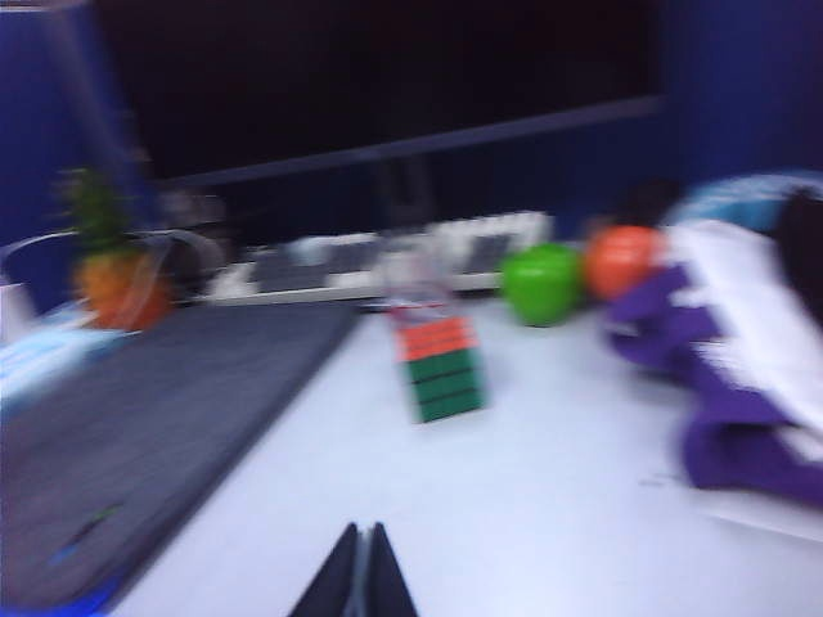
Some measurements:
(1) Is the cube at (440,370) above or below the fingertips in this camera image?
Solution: above
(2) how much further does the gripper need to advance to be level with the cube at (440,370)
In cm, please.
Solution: around 29.7 centimeters
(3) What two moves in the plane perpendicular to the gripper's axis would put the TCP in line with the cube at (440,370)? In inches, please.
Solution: right: 0.8 inches and down: 7.7 inches
